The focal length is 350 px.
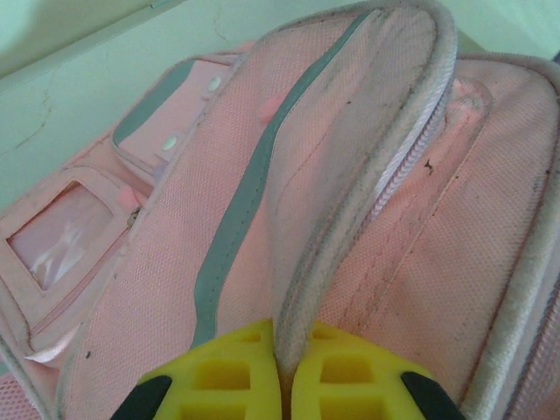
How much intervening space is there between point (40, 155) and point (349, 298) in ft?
1.241

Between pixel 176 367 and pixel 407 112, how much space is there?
72 millimetres

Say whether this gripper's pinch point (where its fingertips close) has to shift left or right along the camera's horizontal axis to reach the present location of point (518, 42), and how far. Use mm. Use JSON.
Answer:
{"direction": "right", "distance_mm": 327}

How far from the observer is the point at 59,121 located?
368 mm

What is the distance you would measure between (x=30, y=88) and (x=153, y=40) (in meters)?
0.149

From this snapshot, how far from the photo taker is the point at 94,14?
16.28 inches

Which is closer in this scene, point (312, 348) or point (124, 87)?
point (312, 348)

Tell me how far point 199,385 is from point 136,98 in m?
0.391

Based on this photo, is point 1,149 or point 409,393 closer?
point 409,393

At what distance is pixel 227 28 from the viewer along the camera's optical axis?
17.31 inches

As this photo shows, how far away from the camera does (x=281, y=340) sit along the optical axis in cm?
7.2

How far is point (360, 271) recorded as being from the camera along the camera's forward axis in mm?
97

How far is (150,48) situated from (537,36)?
499 mm

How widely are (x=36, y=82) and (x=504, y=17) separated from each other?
23.53 inches

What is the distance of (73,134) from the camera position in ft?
1.195

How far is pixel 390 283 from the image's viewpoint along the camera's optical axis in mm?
99

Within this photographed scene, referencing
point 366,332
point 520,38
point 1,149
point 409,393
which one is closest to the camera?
point 409,393

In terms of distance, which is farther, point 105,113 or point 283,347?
point 105,113

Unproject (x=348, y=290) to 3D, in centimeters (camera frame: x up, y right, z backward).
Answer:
(-2.3, 1.9, -9.5)

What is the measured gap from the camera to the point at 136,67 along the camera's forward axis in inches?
15.86

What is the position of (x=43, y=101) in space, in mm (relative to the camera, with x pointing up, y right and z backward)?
(119, -261, -375)

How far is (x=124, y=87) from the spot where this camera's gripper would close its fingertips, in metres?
0.389

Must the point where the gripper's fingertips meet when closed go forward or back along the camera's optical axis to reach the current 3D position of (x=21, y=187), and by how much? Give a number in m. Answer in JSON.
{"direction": "forward", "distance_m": 0.243}

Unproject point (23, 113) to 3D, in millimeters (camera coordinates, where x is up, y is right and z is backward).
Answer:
(104, -279, -368)

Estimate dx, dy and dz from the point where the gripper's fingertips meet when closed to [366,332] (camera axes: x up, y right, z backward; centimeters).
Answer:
(0.0, 2.3, -0.4)

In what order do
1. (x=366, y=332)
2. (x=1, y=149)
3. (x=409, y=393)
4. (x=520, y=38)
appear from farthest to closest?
(x=520, y=38), (x=1, y=149), (x=366, y=332), (x=409, y=393)

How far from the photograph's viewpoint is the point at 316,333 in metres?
0.080
